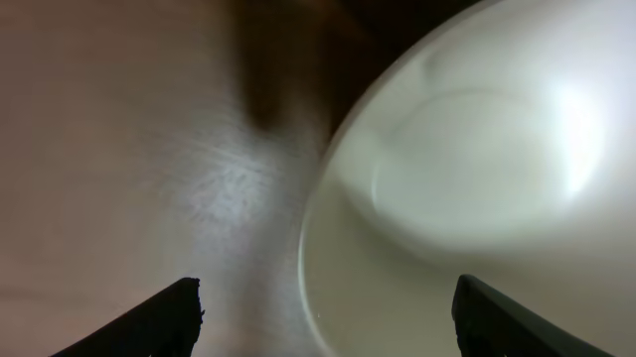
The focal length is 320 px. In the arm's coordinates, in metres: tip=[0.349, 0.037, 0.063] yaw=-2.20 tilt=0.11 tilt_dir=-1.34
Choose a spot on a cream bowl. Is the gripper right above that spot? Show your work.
Cream bowl: at (477, 188)
Going straight down, the gripper lands at: (307, 192)
Offset right in the picture ≈ 0.090 m
Offset up in the picture ≈ 0.000 m
Picture right, in the arm's axes = (cos(yaw), sin(yaw)) = (cos(-2.20), sin(-2.20)) = (-0.589, -0.808)
Picture up, in the arm's axes = (-sin(yaw), cos(yaw)) = (0.808, -0.589)
Move = offset right * picture right + offset up * picture up = 0.090 * (-0.589, -0.808) + 0.000 * (0.808, -0.589) = (-0.053, -0.073) m
Target = tip + move = (0.349, 0.037) + (-0.053, -0.073) = (0.296, -0.036) m
Length of the move = sqrt((-0.053)^2 + (-0.073)^2) = 0.090 m
Lined up (within 0.02 m)? 0.090 >= 0.02, so no
